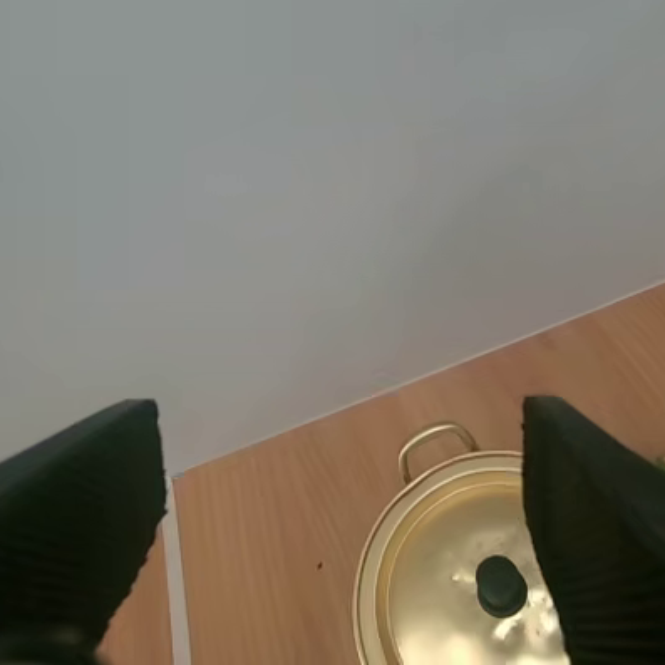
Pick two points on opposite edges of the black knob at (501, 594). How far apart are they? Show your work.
Actual span ≈ 3.3 cm
Opposite edges: (501, 556), (501, 617)
Span in pixels = 617 - 556 = 61 px
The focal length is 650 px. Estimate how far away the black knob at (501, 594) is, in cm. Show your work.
Distance = focal length · actual span / span in pixels = 650 · 3.3 / 61 = 35.2 cm
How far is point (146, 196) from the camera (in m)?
0.341
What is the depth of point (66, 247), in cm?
34.6
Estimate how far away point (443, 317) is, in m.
0.507
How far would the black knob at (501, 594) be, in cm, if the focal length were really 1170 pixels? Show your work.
Distance = focal length · actual span / span in pixels = 1170 · 3.3 / 61 = 63.3 cm
